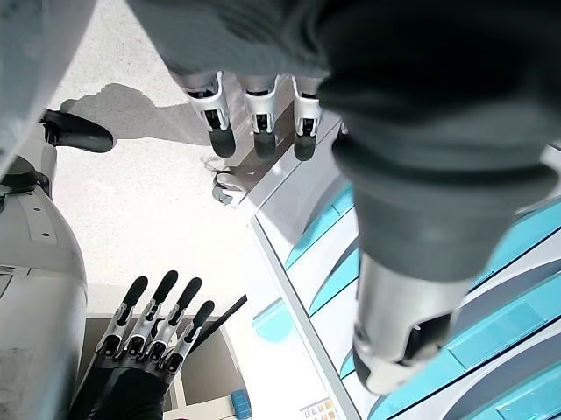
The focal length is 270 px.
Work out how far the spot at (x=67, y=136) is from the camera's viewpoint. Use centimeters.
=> Somewhere near 56.9 cm.
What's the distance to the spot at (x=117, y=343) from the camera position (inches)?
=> It's roughly 8.3 in from the lens.
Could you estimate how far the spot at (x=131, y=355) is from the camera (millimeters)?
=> I'd estimate 210 mm.
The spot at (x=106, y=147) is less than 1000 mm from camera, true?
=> yes
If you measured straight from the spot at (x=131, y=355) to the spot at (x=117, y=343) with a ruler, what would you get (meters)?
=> Somewhere around 0.015 m.
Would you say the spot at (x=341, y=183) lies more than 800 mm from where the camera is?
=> no
